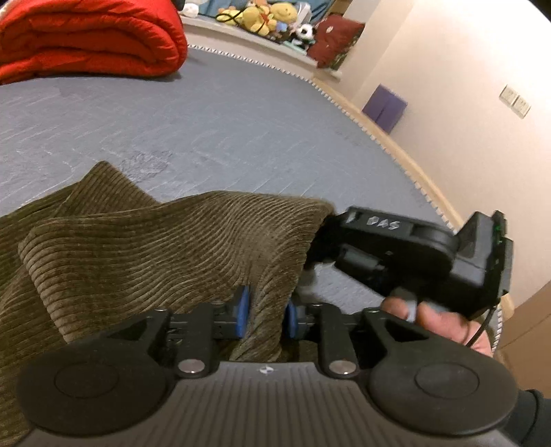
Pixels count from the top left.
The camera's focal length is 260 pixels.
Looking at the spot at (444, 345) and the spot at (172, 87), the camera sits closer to the spot at (444, 345).
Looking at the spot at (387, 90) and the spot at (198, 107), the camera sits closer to the spot at (198, 107).
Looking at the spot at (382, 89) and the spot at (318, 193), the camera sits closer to the spot at (318, 193).
